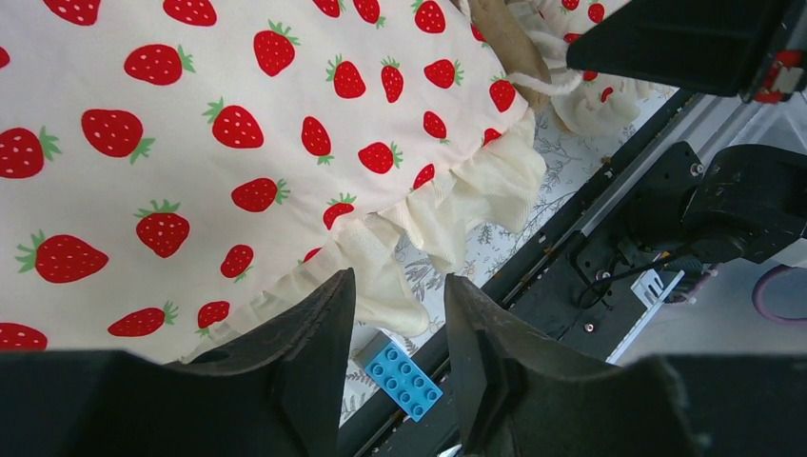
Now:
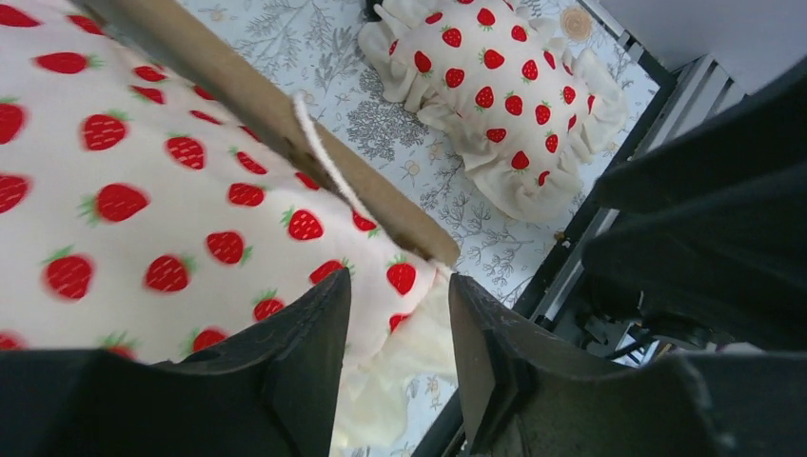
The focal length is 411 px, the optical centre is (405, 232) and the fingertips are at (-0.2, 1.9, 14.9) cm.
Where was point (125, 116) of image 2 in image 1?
out of view
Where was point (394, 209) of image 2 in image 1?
[506, 32]
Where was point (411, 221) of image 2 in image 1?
[519, 47]
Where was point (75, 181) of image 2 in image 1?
out of view
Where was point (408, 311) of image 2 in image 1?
[502, 130]
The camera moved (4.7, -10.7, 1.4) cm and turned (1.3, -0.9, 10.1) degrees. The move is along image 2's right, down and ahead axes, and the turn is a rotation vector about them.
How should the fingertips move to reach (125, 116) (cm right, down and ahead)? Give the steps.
In image 1: out of view, so can't triangulate
Estimated depth ≈ 16.8 cm
Right of the camera ≈ -11.6 cm
Down from the camera ≈ -4.8 cm
Offset = (right, down, depth) − fingertips = (-11.6, -4.8, 16.8) − (-0.2, 1.9, 14.9) = (-11.4, -6.7, 1.9) cm
Would the fingertips close on that exact spot? no
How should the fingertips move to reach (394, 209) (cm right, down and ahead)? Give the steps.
In image 1: (506, 32)
Lens distortion: small
Corrected for the turn = (506, 32) rotated by (-1.3, 0.9, -10.1) degrees = (476, 28)
Parallax in y = 28 − 209 = -181 px
Pixels from centre = 28 − 232 = -204 px
Depth = (focal length × move down − pixels from centre × move ahead) ÷ parallax = (411 × (-10.7) − (-204) × 1.4) ÷ (-181) = (-4397.7 − (-285.6)) ÷ (-181) = -4112.1 ÷ (-181) = 22.7 cm
Right of the camera = (x − centre x) × depth ÷ focal length = (394 − 405) × 22.7 ÷ 411 = -0.6 cm
Down from the camera = (y − centre y) × depth ÷ focal length = (209 − 232) × 22.7 ÷ 411 = -1.3 cm
Offset = (right, down, depth) − fingertips = (-0.6, -1.3, 22.7) − (-0.2, 1.9, 14.9) = (-0.4, -3.2, 7.8) cm
Would the fingertips close on that exact spot? no
